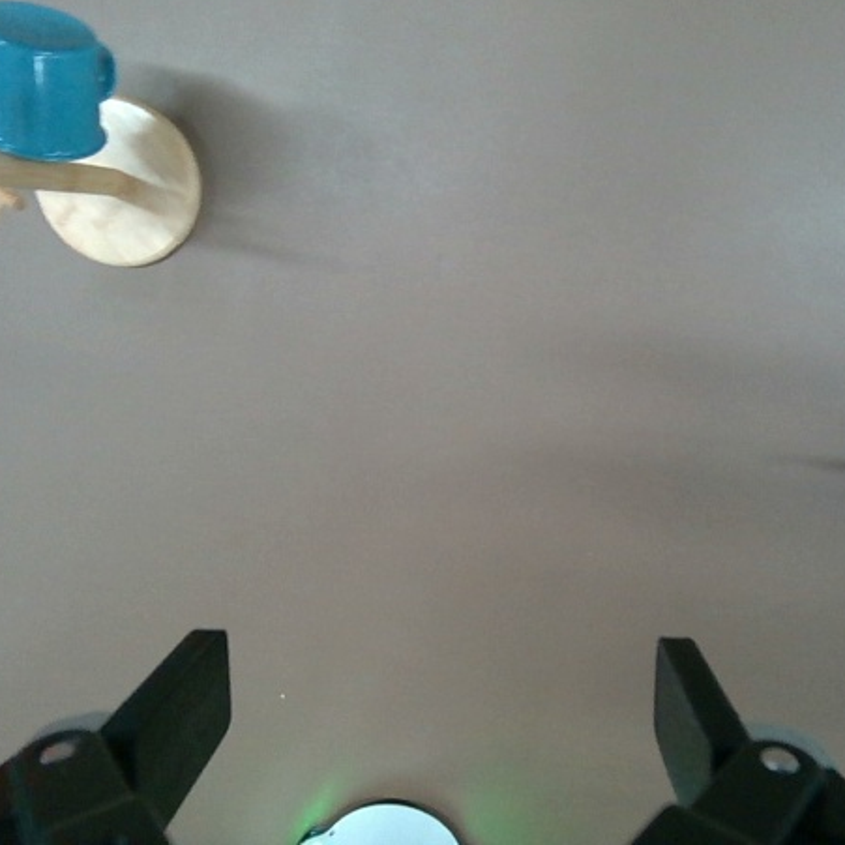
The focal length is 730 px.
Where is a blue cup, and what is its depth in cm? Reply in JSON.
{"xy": [44, 68], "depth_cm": 42.2}
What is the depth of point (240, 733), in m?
0.704
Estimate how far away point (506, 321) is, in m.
0.609
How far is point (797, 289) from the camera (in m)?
0.601
